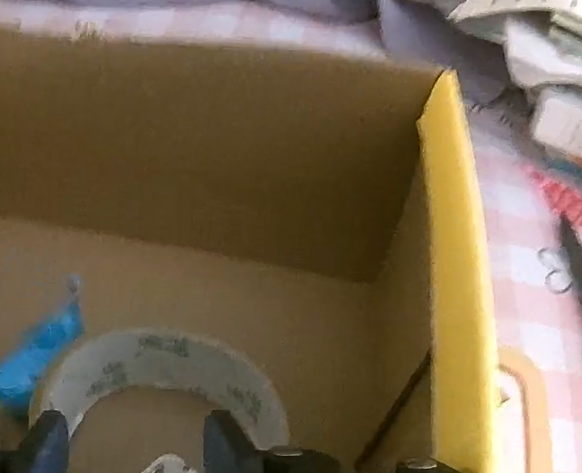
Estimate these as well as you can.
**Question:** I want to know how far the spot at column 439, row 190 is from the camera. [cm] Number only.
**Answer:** 18.9

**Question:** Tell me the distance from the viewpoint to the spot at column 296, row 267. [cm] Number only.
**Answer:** 29.3

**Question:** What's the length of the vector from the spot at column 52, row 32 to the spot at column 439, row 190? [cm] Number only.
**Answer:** 15.4

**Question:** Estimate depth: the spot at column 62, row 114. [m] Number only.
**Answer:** 0.242

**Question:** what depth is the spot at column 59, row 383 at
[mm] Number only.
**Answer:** 193

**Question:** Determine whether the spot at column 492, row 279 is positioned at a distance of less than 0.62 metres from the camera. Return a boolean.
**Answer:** True

